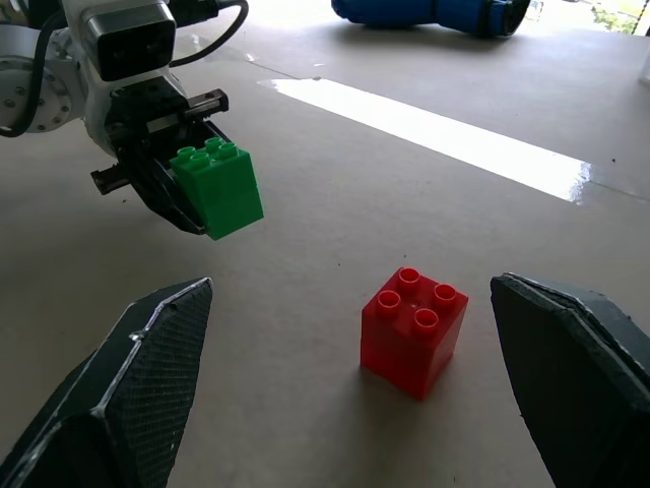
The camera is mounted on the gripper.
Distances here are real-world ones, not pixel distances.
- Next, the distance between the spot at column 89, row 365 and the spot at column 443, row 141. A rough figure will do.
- 31cm
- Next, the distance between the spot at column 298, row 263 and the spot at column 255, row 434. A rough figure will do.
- 10cm
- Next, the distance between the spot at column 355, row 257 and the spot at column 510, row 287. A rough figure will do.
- 14cm
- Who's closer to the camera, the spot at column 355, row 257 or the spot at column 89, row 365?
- the spot at column 89, row 365
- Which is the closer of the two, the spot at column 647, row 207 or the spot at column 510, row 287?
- the spot at column 510, row 287
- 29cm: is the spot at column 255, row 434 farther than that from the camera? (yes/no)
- no
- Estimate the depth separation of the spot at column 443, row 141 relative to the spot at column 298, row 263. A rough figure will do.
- 10cm
